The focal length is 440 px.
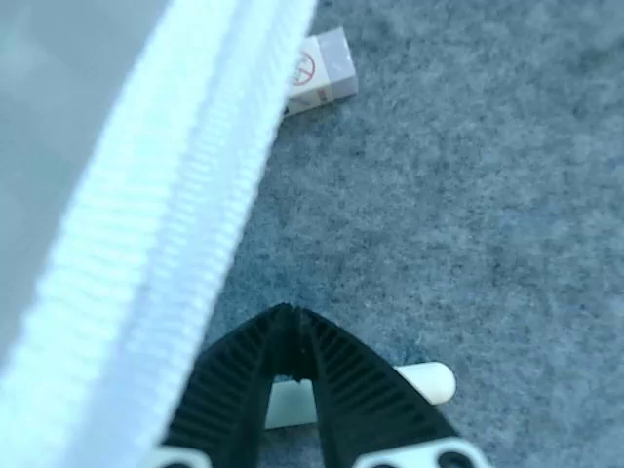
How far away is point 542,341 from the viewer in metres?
0.126

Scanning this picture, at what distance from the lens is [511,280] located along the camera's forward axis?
0.424 ft

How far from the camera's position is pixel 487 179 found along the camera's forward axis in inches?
5.27

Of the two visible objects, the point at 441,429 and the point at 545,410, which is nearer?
the point at 441,429

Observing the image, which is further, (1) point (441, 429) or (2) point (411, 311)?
(2) point (411, 311)

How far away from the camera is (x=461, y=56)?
14.0 cm

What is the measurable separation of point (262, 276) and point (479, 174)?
0.074 m

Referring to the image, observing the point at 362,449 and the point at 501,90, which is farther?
the point at 501,90

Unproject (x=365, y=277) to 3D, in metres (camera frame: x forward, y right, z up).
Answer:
(0.134, 0.012, -0.013)

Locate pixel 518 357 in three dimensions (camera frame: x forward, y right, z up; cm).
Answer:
(12.6, 5.5, -3.5)

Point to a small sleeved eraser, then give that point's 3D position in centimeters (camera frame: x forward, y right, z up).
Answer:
(317,72), at (12.9, -0.2, 4.7)

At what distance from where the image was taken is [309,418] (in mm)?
122

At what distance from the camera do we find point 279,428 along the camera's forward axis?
13.0cm

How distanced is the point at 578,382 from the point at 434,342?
0.041m

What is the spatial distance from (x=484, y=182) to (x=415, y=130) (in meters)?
0.026

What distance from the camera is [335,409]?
88mm

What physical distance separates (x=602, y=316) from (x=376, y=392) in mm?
76

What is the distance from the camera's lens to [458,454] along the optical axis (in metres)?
0.076
